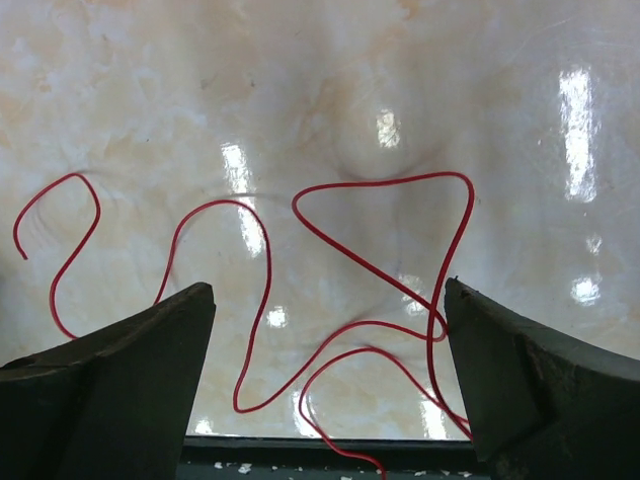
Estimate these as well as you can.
more distant of the spot at pixel 618,90 / the spot at pixel 176,355 = the spot at pixel 618,90
the spot at pixel 157,294 depth (from camera) = 0.223 meters
the spot at pixel 580,379 camera distance = 0.066 meters
lens-to-spot at pixel 151,396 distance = 0.098 meters
camera-to-spot at pixel 364,441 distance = 0.219 meters
depth to the spot at pixel 142,94 = 0.189 meters
the spot at pixel 142,94 to the spot at pixel 151,396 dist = 0.148 meters
